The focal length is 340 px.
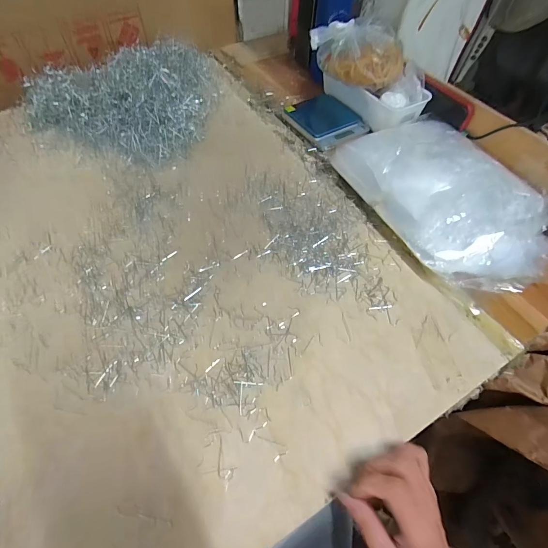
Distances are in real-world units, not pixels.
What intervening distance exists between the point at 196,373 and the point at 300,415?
0.11 meters

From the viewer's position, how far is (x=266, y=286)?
41.6cm

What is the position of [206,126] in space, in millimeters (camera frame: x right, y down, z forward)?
(-116, -254, 585)

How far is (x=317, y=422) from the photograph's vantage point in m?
0.33

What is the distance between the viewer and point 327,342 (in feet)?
1.24

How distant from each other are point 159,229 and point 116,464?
0.920 ft

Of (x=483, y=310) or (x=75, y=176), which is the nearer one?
(x=483, y=310)

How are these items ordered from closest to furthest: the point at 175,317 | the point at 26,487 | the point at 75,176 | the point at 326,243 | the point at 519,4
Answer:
the point at 26,487, the point at 175,317, the point at 326,243, the point at 75,176, the point at 519,4

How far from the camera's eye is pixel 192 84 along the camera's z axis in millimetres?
602

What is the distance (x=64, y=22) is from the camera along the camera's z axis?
572 millimetres

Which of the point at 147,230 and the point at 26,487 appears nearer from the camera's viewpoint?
the point at 26,487

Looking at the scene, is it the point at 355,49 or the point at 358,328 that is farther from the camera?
the point at 355,49

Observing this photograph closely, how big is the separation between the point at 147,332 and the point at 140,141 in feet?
1.05

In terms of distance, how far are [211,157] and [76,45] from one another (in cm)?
33.6

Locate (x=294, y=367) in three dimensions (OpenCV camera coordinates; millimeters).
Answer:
(21, 99, 360)

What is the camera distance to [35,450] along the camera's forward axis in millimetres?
308

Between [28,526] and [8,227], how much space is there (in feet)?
1.19

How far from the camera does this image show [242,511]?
0.29 m

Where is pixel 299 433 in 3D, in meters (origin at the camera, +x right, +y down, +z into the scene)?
(0.024, 0.152, 0.324)

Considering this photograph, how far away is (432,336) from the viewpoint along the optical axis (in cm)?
38.3

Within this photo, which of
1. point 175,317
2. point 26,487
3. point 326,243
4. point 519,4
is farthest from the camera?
point 519,4

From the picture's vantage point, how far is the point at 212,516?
28.6 centimetres

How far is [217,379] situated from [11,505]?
0.19m
